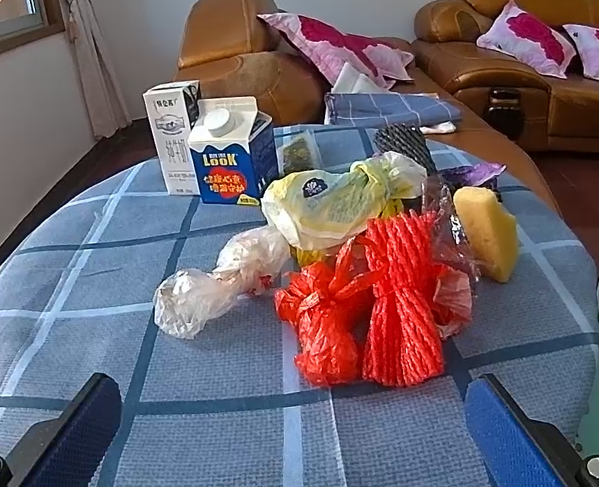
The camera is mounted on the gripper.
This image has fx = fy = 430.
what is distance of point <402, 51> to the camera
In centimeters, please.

203.5 cm

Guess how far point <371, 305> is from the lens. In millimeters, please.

266 mm

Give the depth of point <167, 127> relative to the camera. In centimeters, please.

45.6 cm

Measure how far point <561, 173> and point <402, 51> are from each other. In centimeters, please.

100.3 cm

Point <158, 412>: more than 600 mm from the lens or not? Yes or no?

no

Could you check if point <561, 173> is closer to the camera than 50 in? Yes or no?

no

